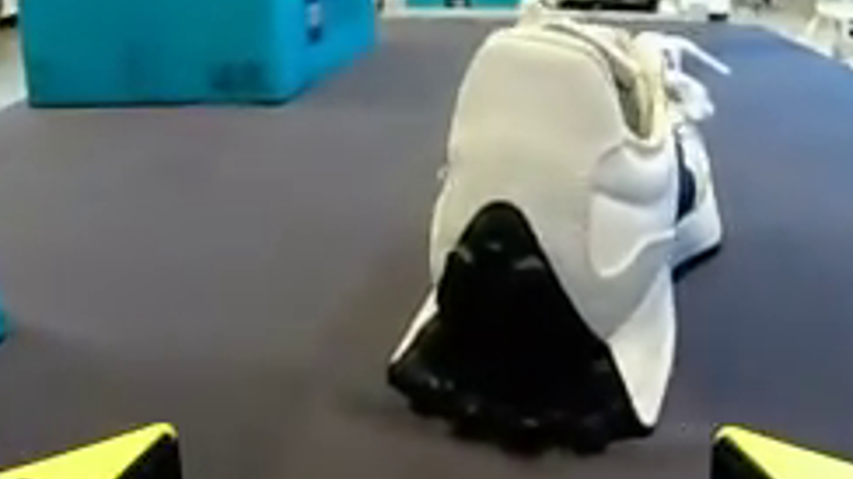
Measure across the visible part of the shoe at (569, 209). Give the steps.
Real span ≈ 13.3 cm
Endpoints: (512, 441), (614, 34)
Span in pixels = sqrt((614 - 512)^2 + (441 - 34)^2) = 420 px
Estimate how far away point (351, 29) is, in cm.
86.7
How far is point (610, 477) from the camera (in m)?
0.200
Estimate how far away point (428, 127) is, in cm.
57.3
